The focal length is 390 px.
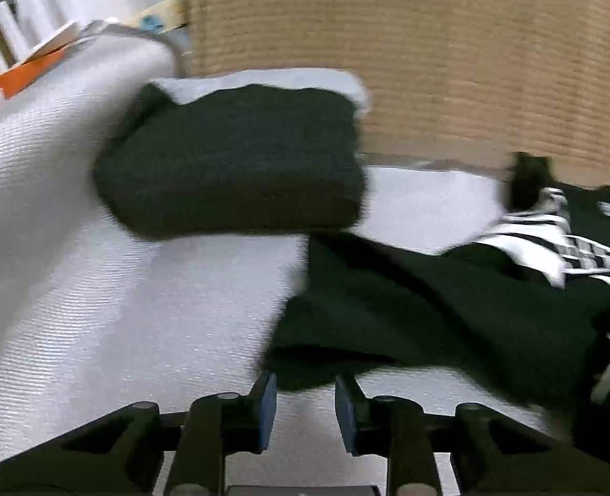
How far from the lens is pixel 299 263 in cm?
29.5

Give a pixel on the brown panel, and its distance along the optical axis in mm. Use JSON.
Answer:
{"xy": [493, 54], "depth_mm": 384}

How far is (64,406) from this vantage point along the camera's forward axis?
19.3 centimetres

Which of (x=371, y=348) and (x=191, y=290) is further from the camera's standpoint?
(x=191, y=290)

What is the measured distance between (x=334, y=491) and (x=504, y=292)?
18.0 cm

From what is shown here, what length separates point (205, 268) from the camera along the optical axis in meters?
0.292

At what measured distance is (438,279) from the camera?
20.3cm

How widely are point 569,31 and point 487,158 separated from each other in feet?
0.715

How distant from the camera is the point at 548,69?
0.375 m

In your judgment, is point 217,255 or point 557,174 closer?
point 217,255

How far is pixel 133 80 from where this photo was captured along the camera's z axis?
0.313 meters

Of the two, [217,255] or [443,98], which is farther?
[443,98]

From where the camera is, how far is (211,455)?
0.068 metres

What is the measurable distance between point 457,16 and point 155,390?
48.1 centimetres

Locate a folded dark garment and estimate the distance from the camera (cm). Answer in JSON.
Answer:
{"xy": [233, 158], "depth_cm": 28.8}

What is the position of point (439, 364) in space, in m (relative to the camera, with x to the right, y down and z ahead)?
(0.079, 0.067, 0.208)

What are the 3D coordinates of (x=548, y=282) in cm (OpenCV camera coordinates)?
(15.3, 1.8, 20.7)

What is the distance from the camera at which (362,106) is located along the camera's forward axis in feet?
1.248

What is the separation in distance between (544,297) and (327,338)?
132mm
